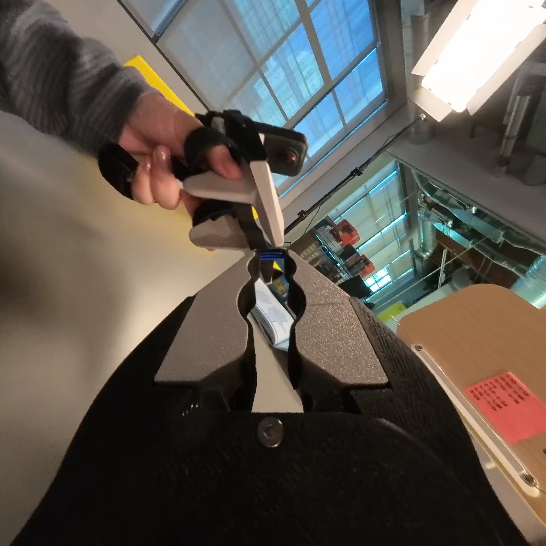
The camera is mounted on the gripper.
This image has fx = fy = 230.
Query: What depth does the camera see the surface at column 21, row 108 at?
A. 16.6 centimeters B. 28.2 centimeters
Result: A.
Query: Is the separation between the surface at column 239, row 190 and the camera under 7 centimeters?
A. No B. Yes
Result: A.
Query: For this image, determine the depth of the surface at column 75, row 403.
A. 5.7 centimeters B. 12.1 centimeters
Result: B.
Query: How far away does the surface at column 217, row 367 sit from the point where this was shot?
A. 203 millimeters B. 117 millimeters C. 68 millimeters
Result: C.
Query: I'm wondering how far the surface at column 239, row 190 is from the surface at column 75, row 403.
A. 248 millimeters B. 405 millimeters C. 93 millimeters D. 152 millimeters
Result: D.
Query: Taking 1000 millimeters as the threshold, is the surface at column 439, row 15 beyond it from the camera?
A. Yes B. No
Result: A.
